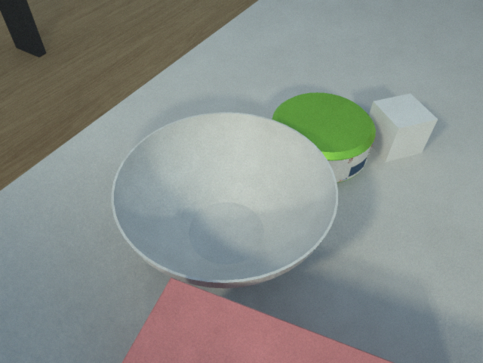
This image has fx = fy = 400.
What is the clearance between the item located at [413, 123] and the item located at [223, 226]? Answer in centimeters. 8.7 cm
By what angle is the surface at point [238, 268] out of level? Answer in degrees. 40 degrees
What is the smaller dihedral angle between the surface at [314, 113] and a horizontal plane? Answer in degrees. 0 degrees
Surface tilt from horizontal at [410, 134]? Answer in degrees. 90 degrees
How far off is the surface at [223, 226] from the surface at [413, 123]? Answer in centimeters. 17.3 cm
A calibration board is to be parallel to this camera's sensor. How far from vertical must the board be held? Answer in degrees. 47 degrees
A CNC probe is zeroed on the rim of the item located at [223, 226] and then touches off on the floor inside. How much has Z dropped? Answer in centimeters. 5.3 cm
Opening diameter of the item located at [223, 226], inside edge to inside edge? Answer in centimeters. 13.7 cm
